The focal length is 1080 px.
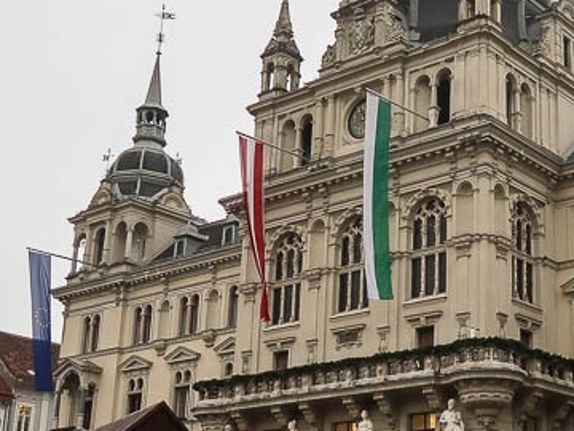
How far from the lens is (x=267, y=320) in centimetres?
4035

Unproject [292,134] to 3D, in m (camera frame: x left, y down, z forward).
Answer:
(-0.32, -3.45, 47.39)

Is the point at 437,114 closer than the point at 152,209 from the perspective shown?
Yes

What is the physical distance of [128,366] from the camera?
5623 centimetres

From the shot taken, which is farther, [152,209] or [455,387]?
[152,209]

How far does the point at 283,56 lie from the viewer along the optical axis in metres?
49.5

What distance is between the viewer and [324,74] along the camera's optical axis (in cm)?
4632

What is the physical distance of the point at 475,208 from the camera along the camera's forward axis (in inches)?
1511

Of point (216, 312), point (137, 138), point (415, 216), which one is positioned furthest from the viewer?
point (137, 138)

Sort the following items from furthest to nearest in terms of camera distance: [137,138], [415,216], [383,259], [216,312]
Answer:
[137,138] > [216,312] > [415,216] > [383,259]

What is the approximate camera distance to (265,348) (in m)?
44.3

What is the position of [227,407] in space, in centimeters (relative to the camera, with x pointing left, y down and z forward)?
(226, 751, 4308)

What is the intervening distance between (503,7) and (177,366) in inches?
912

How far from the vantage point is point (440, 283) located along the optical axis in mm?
38921

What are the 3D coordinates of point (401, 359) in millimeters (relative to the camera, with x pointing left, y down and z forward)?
(-3970, 5050, 37653)

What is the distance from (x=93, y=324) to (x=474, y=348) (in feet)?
96.3

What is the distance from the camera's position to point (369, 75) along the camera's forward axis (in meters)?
44.6

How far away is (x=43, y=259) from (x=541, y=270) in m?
20.7

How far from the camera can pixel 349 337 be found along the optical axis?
135 ft

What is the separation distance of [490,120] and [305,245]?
970 cm

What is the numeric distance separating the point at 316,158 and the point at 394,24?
641 cm

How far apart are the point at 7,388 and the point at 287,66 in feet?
111

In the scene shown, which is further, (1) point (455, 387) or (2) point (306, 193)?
(2) point (306, 193)
